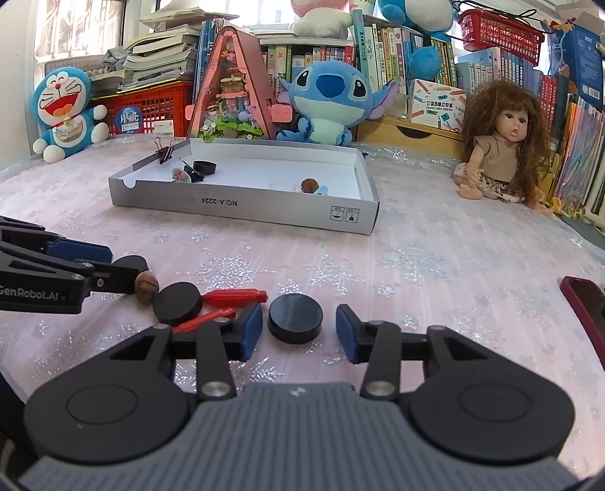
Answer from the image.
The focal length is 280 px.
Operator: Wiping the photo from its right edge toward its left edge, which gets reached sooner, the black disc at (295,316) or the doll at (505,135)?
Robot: the doll
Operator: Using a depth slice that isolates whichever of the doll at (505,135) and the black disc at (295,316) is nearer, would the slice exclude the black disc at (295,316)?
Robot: no
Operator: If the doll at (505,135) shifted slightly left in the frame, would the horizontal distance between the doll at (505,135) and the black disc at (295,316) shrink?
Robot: yes
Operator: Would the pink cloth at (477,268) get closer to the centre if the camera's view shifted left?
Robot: no
